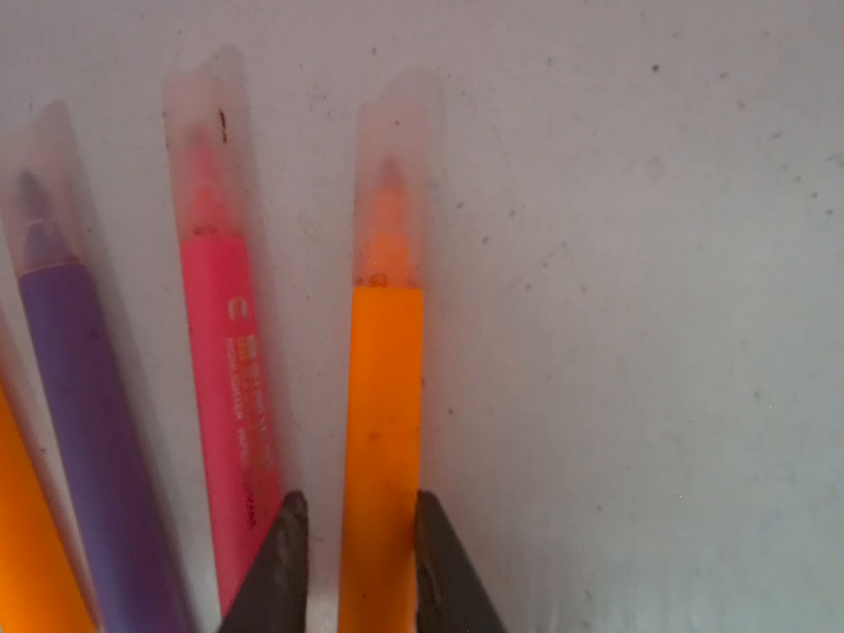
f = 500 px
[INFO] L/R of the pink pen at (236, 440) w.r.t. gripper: Left.
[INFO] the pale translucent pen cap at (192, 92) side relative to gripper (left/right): Left.
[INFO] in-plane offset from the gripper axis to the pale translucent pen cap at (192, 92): Left by 0.037 m; up by 0.065 m.
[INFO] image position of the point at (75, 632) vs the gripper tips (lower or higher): Lower.
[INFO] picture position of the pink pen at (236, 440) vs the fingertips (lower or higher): Higher.
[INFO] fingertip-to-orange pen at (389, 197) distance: 0.063 m.
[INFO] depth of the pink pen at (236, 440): 0.106 m.
